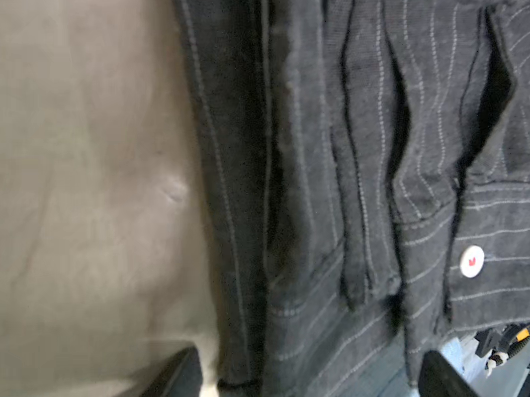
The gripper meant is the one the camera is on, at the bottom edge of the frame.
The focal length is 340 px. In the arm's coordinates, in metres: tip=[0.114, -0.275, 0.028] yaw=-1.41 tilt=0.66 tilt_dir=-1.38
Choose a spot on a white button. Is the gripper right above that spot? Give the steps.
White button: pixel (473, 257)
Where the gripper would land: (304, 371)
Error right in the image ≈ 0.075 m
Error up in the image ≈ 0.006 m
Image right, in the arm's axes = (cos(yaw), sin(yaw)) = (cos(-1.41), sin(-1.41)) = (0.160, -0.987)
Image up, in the arm's axes = (-sin(yaw), cos(yaw)) = (0.987, 0.160)
Move = error right · image right + error up · image up = 0.075 · (0.160, -0.987) + 0.006 · (0.987, 0.160) = (0.018, -0.073) m
Target = tip + move = (0.114, -0.275) + (0.018, -0.073) = (0.132, -0.348) m
Length of the move = √(0.018² + (-0.073)²) = 0.075 m
Lined up (within 0.02 m)? 0.075 ≥ 0.02, so no
